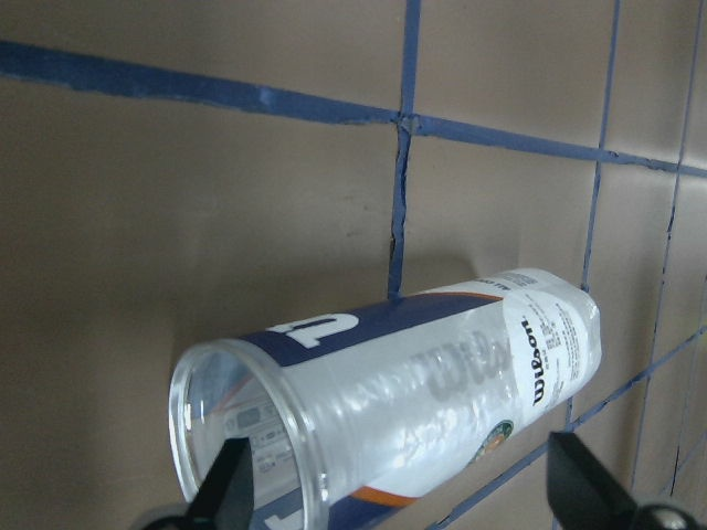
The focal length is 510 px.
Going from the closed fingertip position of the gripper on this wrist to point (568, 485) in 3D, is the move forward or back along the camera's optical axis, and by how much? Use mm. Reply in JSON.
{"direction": "back", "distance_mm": 28}

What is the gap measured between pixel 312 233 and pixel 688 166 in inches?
22.33

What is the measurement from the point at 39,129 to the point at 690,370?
90.7 cm

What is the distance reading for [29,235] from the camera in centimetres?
14.1

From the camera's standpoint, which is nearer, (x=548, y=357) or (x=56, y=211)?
(x=56, y=211)

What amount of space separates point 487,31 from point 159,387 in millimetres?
239

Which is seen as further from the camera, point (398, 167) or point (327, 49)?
point (398, 167)

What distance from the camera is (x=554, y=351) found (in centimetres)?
22.6

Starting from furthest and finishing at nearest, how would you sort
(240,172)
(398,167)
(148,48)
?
(398,167), (240,172), (148,48)

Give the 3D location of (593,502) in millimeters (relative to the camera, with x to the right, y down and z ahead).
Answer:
(54, 55, 118)

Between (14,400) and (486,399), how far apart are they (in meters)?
0.152

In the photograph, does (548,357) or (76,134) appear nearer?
(76,134)

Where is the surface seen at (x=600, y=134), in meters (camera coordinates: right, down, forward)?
(0.190, -0.102, 0.401)

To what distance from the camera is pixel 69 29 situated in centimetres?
14.0

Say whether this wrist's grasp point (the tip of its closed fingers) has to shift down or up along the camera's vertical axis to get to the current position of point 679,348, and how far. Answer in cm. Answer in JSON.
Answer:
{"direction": "down", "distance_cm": 5.9}

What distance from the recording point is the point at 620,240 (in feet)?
1.545

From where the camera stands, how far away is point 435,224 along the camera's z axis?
0.270 m

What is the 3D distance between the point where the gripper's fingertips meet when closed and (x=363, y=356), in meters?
0.031

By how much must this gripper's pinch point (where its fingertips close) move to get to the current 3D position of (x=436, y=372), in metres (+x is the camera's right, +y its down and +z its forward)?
(0.015, -0.021, 0.016)

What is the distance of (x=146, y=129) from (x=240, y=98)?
3.6cm

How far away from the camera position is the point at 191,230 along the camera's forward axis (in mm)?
174

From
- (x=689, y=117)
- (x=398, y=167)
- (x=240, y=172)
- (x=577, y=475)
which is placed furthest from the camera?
(x=689, y=117)

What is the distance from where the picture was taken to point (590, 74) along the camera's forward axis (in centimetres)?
37.2

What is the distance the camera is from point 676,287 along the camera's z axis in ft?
2.107

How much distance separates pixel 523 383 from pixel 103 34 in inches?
7.49

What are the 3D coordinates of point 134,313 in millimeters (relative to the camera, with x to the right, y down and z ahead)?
(-72, 16, 165)

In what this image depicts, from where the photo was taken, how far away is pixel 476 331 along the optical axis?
20.0 centimetres
